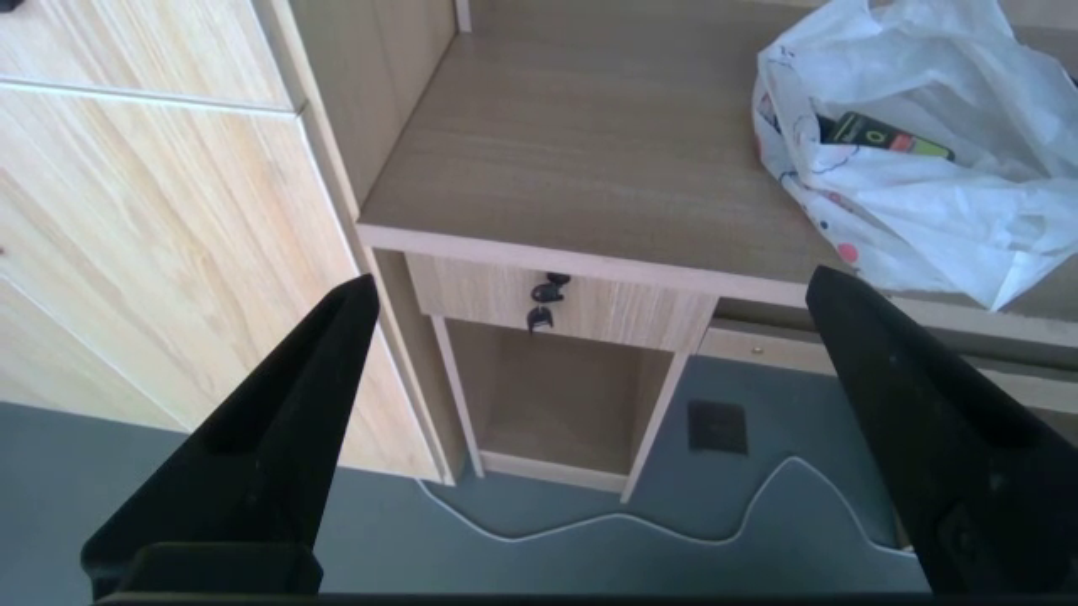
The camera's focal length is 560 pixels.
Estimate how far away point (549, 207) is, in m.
0.489
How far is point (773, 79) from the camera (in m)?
0.508
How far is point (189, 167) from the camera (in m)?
0.441
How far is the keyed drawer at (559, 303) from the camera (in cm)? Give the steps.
Actual span ≈ 28.4 cm
Opposite edges: (412, 282), (706, 325)
Apparent span = √((706 − 412)² + (325 − 282)²) = 297 px
Depth = focal length × actual span ÷ apparent span = 560 × 28.4 ÷ 297 = 53.5 cm
